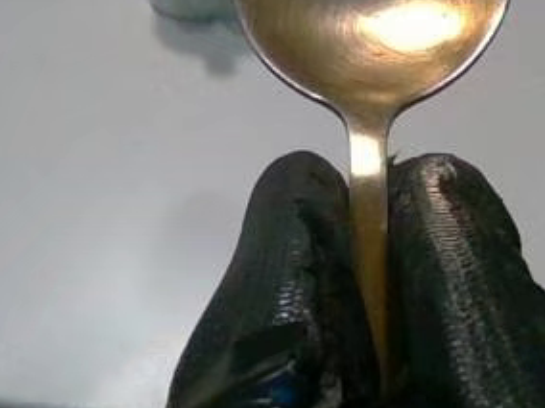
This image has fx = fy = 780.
### Report the point-to-point distance between the spot at pixel <156, 27> and the spot at pixel <267, 35>. (in cm) Tell me briefly.
About 33.4 centimetres.

### Measured from the camera, is the spot at pixel <532, 341> farther than the spot at pixel <306, 81>? Reply YES or NO.
NO

### What's the z-distance of the spot at pixel <530, 307> from the camera? (in cm) Tell me briefly.
Looks like 6.8 centimetres.

### Which of the spot at pixel <267, 35> or the spot at pixel <517, 299> is the shorter distance from the camera? Answer in a sentence.
The spot at pixel <517, 299> is the nearer one.

### Please report the distance between the lens and the spot at pixel <156, 27>. (in cm) Tell me briefly.
43.7 centimetres.

### Work out how far the spot at pixel <231, 271> is from the camera's viewpoint. (in cm) Answer in a sentence.
The spot at pixel <231, 271> sits about 7.7 centimetres away.

